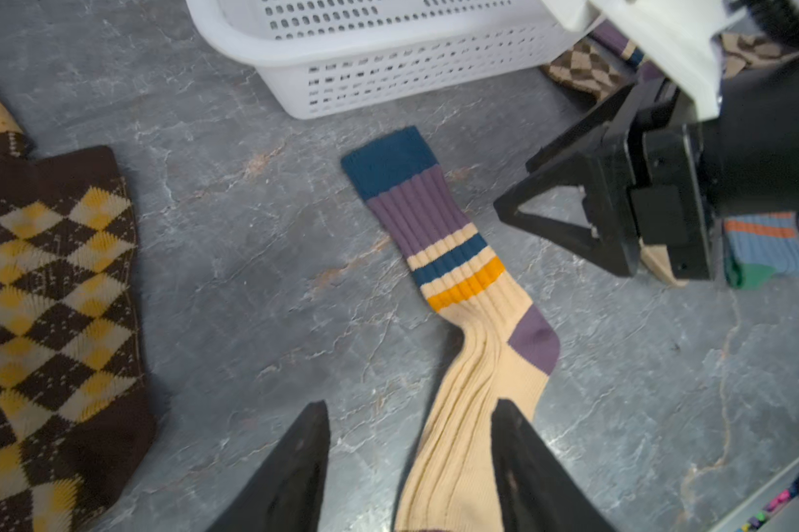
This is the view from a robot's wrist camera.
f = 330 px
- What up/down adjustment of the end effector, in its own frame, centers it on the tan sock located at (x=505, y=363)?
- 9.7cm down.
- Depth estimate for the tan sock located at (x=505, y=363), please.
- 23.7cm.
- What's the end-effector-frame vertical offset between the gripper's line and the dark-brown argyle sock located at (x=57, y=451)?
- 8.9cm down.
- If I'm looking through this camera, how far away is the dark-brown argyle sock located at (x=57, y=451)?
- 17.6cm.
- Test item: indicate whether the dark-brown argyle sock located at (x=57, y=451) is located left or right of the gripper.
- Left.
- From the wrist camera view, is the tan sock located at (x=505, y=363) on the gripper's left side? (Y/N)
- N.
